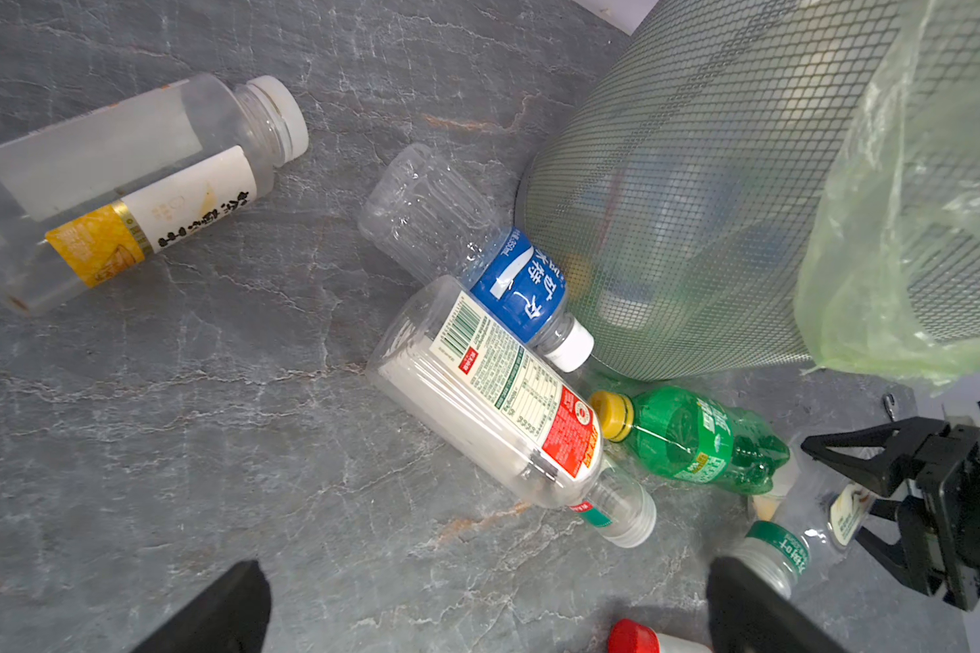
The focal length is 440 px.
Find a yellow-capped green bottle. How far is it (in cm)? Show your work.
Pixel: (700, 442)
Edges: (673, 478), (700, 396)
Span in the image = sqrt((700 - 673)**2 + (478 - 396)**2) = 86 px
Physical span ~ 5.7 cm
Depth = focal length * physical span / span in the image = 440 * 5.7 / 86 = 29.2 cm
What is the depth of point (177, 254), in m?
0.236
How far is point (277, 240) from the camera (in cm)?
26.1
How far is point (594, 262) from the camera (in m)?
0.278
